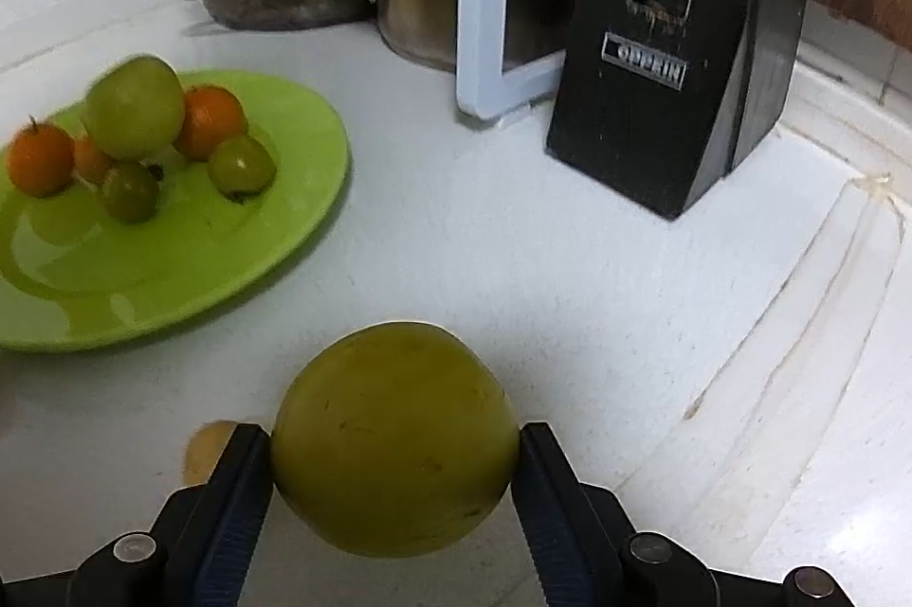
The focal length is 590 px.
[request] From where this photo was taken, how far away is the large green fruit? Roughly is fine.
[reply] 10 cm
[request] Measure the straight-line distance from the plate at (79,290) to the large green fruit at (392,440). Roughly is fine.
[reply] 18 cm
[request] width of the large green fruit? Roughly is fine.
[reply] 5 cm
